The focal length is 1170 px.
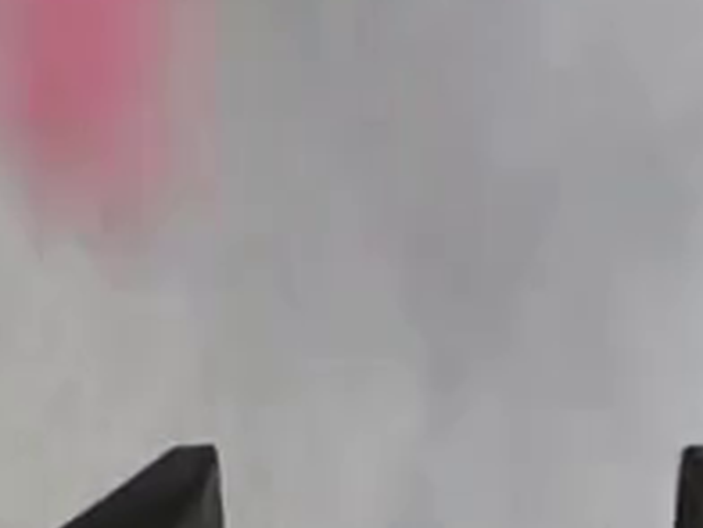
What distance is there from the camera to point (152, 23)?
258 millimetres

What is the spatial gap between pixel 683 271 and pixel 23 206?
0.454 feet

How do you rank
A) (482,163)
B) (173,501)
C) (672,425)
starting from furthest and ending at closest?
(482,163) > (672,425) > (173,501)

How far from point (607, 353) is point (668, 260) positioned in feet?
0.07

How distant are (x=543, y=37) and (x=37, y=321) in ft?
0.39

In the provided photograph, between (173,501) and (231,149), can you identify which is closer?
(173,501)

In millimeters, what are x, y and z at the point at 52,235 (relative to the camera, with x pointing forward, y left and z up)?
(248, 64, 6)

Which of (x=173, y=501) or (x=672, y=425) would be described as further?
(x=672, y=425)

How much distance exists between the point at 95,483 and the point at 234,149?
0.240ft

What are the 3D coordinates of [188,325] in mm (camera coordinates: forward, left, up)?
(232, 33, -12)

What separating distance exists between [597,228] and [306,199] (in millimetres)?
57

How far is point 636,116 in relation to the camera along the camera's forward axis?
0.22 m

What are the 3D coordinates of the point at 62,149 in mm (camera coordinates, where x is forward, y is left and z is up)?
(255, 63, 25)

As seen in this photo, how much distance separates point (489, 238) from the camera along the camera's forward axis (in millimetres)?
219

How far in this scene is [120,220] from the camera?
24.5 centimetres

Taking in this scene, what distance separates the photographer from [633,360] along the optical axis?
204 mm

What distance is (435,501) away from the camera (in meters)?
0.21

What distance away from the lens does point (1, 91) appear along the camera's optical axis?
0.27 m

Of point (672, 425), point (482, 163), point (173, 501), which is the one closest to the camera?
point (173, 501)

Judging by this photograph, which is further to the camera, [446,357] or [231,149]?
[231,149]

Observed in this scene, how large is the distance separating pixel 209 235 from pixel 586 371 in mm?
81

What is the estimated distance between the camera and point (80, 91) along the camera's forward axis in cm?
25.8

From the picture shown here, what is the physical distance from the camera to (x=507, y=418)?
0.680 ft
